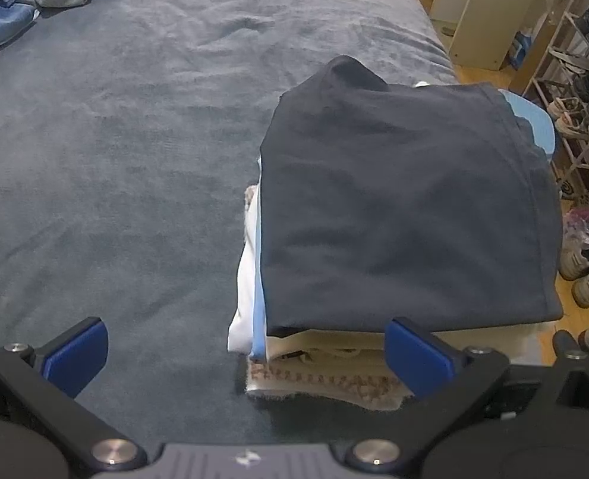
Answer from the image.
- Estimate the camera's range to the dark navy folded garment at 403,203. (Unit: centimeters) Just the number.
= 34.6
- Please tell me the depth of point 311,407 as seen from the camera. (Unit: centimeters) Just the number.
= 49.9
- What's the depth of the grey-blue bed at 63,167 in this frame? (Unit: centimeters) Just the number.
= 62.8
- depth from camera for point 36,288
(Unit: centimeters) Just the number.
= 52.4
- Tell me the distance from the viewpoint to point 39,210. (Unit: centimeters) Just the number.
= 58.4
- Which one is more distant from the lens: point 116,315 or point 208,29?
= point 208,29
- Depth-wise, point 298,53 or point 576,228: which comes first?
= point 298,53
